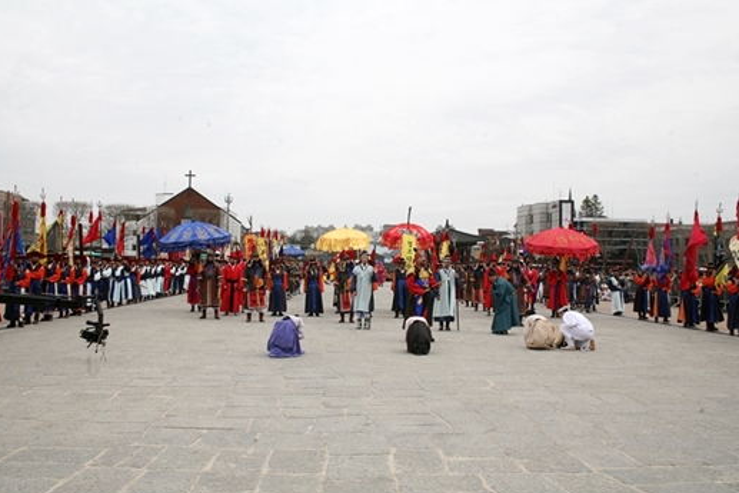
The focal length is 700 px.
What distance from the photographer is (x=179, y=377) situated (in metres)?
9.27

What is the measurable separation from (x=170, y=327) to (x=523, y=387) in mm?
10224

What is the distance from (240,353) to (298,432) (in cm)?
564

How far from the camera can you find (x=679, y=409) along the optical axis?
773 centimetres

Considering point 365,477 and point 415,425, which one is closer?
point 365,477

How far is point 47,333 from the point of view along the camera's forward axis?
1513 cm

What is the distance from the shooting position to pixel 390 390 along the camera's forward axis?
854 centimetres

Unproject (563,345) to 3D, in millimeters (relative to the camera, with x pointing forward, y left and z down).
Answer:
(13558, -3774, 1916)

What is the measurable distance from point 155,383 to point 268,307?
39.1ft

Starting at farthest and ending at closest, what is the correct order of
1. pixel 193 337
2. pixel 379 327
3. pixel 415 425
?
pixel 379 327, pixel 193 337, pixel 415 425

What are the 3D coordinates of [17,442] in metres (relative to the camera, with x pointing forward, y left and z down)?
(5.96, 3.00, 1.67)

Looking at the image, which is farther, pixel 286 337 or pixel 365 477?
pixel 286 337

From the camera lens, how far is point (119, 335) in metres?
14.7

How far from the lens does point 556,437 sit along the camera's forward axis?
6.39 meters

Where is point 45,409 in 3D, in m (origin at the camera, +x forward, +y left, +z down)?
(7.26, 3.38, 1.70)

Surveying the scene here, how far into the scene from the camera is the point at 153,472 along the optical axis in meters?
5.20

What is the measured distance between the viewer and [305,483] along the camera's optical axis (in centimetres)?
499

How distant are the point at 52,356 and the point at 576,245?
14.0 meters

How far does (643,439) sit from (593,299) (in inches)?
861

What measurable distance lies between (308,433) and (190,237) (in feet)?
56.4

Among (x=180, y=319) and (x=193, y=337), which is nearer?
(x=193, y=337)

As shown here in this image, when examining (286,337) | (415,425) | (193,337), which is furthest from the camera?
(193,337)

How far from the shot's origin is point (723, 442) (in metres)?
6.31
